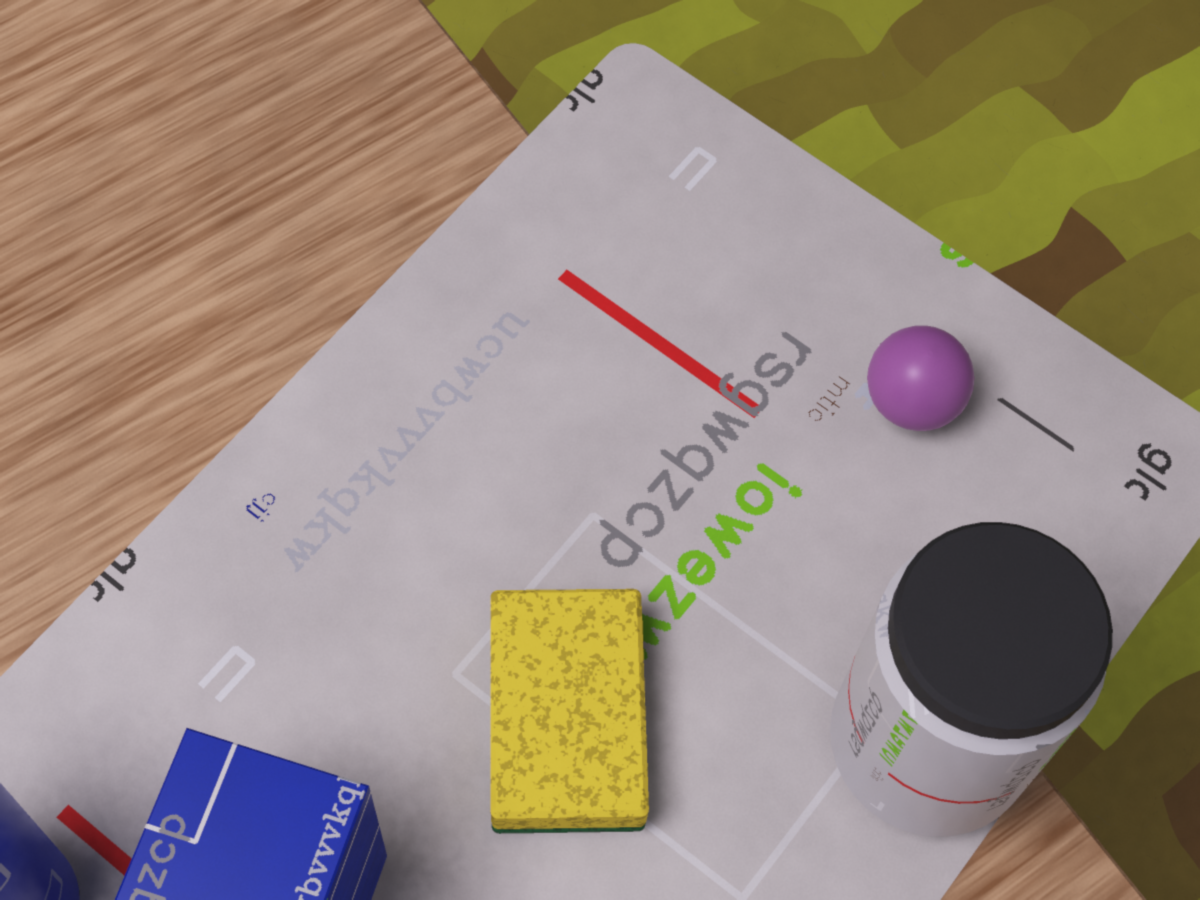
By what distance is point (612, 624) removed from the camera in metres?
0.754

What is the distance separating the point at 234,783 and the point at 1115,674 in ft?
3.243

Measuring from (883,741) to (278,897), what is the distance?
0.691 ft

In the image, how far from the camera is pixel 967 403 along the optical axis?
31.64 inches

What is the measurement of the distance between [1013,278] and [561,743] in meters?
1.003

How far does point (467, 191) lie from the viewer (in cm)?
86.3

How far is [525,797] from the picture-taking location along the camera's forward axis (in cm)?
72.4

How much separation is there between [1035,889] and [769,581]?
154 millimetres

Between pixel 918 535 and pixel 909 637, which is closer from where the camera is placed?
pixel 909 637

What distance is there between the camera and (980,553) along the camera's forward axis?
0.654m

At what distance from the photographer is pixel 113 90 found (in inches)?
34.60

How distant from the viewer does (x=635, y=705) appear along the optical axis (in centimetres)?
74.0

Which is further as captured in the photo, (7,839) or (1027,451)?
(1027,451)

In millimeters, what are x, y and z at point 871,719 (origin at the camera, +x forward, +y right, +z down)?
(687, 94, 93)

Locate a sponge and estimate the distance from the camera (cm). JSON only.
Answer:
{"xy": [567, 711], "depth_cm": 73.9}

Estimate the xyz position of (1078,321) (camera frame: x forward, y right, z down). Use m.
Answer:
(1.623, 0.390, -0.105)

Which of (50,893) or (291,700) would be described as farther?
(291,700)

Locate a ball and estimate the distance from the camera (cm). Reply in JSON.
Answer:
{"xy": [920, 378], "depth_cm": 78.6}

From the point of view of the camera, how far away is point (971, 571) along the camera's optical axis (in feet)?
2.137
